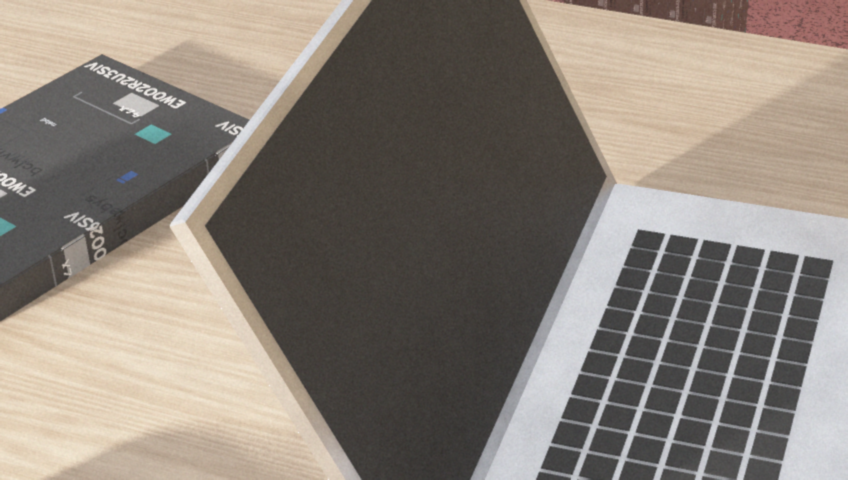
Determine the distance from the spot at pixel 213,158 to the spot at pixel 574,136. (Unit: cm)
22.4 cm
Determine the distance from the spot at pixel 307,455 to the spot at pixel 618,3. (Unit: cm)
193.0 cm
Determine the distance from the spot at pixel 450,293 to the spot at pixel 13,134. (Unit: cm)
37.5 cm
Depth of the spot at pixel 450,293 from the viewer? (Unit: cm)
86.8 cm
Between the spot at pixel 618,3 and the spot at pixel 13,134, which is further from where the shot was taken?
the spot at pixel 618,3
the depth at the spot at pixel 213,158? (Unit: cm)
108.5 cm
